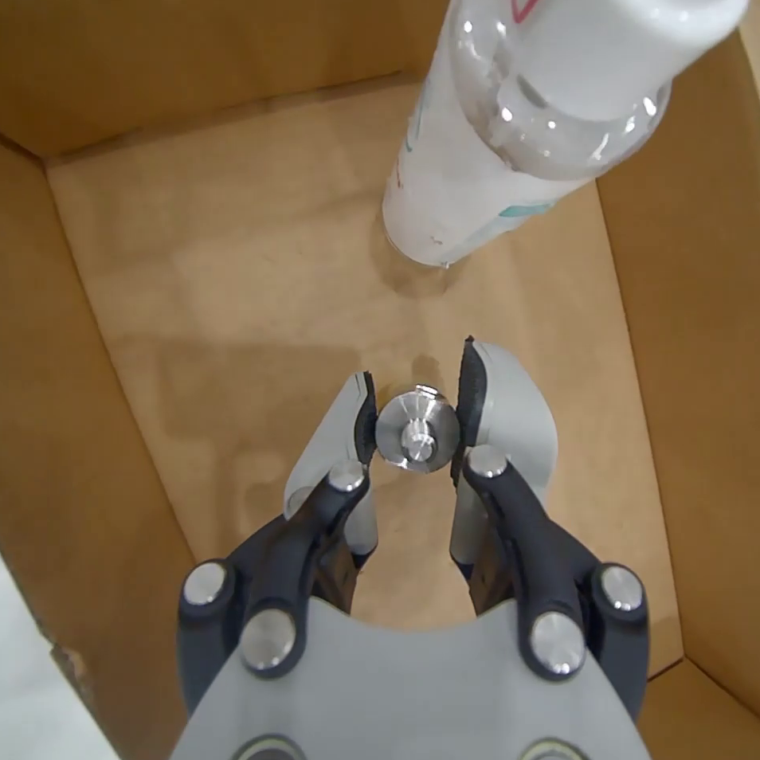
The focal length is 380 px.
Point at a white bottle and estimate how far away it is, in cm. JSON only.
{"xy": [521, 98], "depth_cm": 5.5}
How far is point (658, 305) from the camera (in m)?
0.154
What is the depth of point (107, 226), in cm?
12.7
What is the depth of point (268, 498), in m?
0.147
